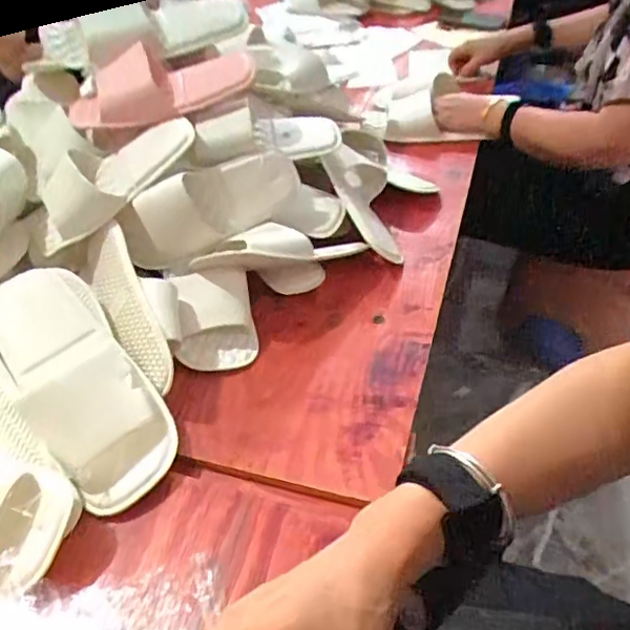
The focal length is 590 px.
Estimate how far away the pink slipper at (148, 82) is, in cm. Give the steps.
Opposite edges: (74, 102), (253, 81)
Actual size parallel to the image plane ≈ 22.1 cm
Apparent size = √((253 − 74)² + (102 − 81)²) = 180 px
Distance from the camera = focal length × actual size ÷ apparent size = 590 × 22.1 ÷ 180 = 72.4 cm
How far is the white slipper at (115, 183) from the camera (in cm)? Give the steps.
Opposite edges: (43, 254), (192, 125)
Actual size parallel to the image plane ≈ 23.3 cm
Apparent size = √((192 − 43)² + (254 − 125)²) = 197 px
Distance from the camera = focal length × actual size ÷ apparent size = 590 × 23.3 ÷ 197 = 69.8 cm
